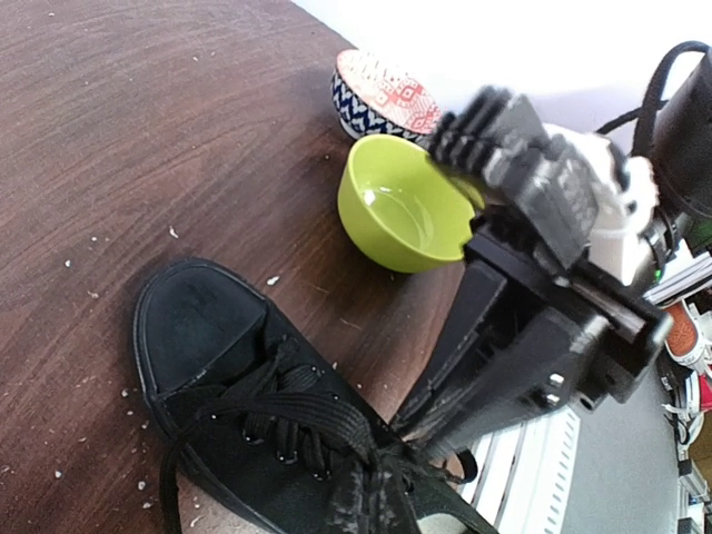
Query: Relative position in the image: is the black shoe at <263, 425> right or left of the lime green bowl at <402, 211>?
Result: Left.
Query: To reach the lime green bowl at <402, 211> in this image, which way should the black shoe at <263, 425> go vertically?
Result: Up.
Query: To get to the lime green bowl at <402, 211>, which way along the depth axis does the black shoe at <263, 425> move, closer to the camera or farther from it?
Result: Farther.
